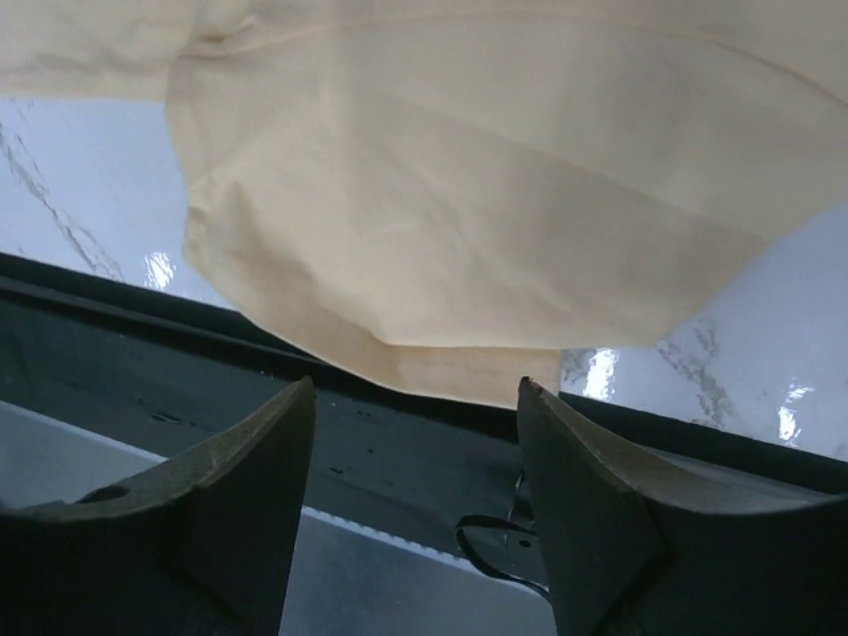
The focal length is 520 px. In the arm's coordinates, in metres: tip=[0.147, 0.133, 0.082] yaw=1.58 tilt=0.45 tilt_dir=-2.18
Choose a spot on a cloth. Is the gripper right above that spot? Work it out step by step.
Cloth: at (445, 192)
Spot straight below the gripper: (483, 270)
Error right in the picture ≈ -0.017 m
Error up in the picture ≈ 0.030 m
Picture right, in the arm's axes = (cos(yaw), sin(yaw)) = (cos(1.58), sin(1.58)) = (-0.009, 1.000)
Picture up, in the arm's axes = (-sin(yaw), cos(yaw)) = (-1.000, -0.009)
Move = error right × picture right + error up × picture up = -0.017 × (-0.009, 1.000) + 0.030 × (-1.000, -0.009) = (-0.030, -0.017) m
Goal = tip + move = (0.147, 0.133) + (-0.030, -0.017) = (0.117, 0.116) m
Length of the move = √((-0.030)² + (-0.017)²) = 0.034 m
Lined up (within 0.02 m)? 0.034 ≥ 0.02, so no
